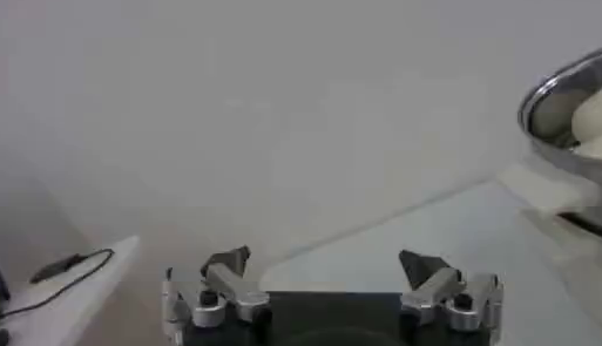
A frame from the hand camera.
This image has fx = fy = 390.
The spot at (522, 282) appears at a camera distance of 48.9 cm.
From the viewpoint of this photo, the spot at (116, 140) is 72.6 cm away.
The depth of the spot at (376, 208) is 74.7 cm.
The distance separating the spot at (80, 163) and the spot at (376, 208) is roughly 57.6 cm.
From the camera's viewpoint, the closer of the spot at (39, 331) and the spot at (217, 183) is the spot at (39, 331).
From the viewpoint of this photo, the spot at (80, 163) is 74.8 cm away.
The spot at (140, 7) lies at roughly 63.2 cm from the camera.
